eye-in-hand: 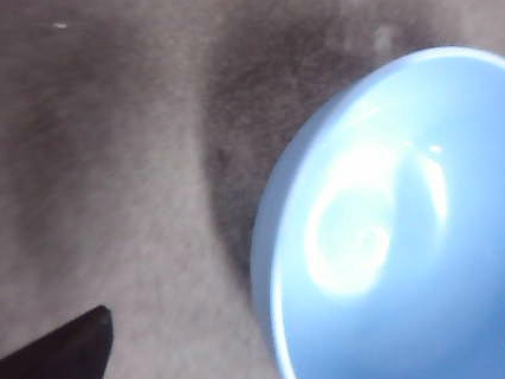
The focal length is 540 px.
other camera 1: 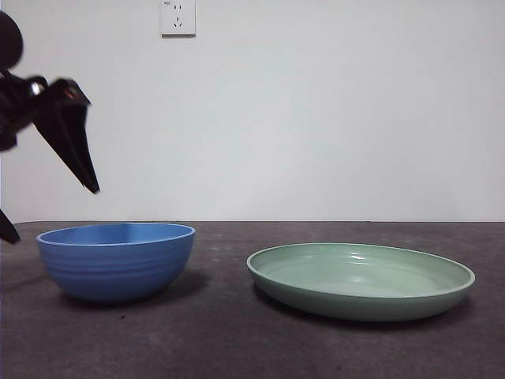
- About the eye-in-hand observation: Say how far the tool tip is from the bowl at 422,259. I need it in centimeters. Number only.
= 11.3
